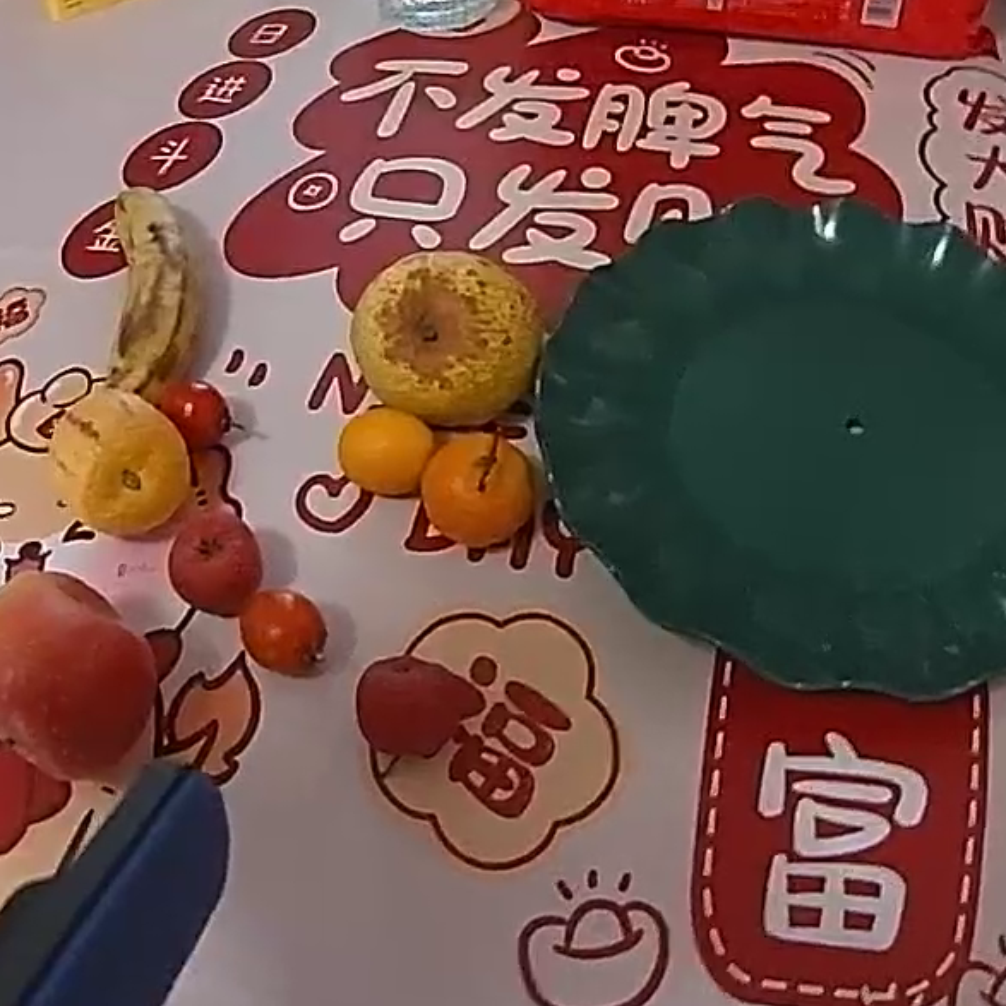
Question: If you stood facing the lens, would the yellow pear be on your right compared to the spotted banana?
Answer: no

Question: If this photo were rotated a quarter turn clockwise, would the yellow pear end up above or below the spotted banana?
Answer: below

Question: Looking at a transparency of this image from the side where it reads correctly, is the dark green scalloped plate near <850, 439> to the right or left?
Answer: right

